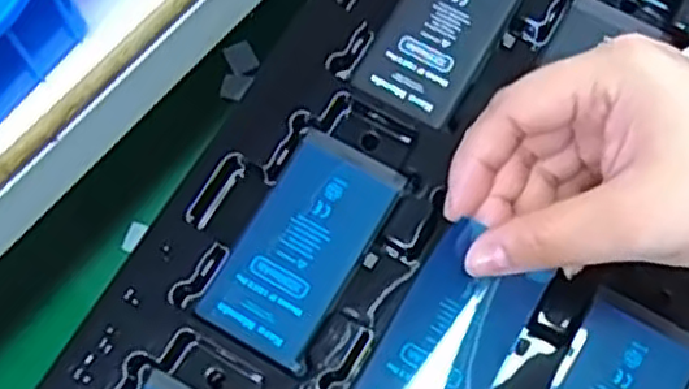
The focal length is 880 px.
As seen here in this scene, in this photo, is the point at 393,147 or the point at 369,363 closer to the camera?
the point at 369,363

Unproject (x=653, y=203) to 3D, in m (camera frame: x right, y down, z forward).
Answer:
(0.093, 0.003, 0.261)

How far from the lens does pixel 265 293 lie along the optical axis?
1.063 feet

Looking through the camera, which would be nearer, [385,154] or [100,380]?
[100,380]

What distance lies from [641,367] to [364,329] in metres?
0.10

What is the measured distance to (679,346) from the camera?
314 mm

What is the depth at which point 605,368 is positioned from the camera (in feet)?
1.02

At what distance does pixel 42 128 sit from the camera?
1.215ft

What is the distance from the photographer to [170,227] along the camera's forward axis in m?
0.33

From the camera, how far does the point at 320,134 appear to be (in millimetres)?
346

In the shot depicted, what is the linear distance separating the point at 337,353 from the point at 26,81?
6.69 inches

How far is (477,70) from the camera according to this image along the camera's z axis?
1.160ft

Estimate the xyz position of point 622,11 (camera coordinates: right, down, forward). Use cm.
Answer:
(11.6, -7.7, 36.6)

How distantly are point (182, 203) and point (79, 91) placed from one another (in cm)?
8.1

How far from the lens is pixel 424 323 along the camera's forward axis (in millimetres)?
316

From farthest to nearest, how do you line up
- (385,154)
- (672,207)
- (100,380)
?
(385,154) → (100,380) → (672,207)

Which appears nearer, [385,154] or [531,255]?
[531,255]

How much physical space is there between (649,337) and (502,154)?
0.296 feet

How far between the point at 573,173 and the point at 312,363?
0.378 ft

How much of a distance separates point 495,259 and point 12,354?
398 mm

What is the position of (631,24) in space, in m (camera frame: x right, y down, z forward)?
(0.118, -0.070, 0.358)

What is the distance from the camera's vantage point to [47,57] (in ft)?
1.20

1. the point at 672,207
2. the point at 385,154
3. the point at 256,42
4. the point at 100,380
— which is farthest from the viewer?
the point at 256,42
